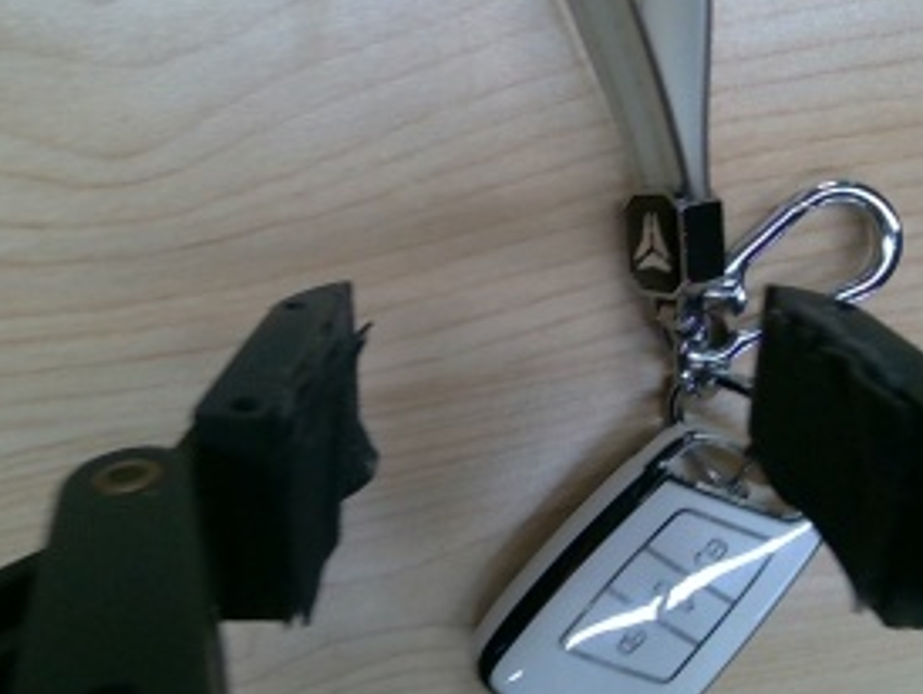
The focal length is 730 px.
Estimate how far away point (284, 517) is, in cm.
7.3
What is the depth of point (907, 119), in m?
0.130
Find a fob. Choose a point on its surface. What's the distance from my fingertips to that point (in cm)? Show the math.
Where the fingertips would meet: at (551, 368), depth ≈ 11.2 cm
Fob: at (651, 587), depth ≈ 13.1 cm
Forward = object depth − fingertip depth = 13.1 − 11.2 = 1.9 cm
Right of the fingertips ≈ 2.0 cm
Down from the fingertips ≈ 4.1 cm
Distance = √(forward² + right² + down²) = √(1.9² + 2.0² + 4.1²) = 4.9 cm
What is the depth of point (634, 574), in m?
0.131
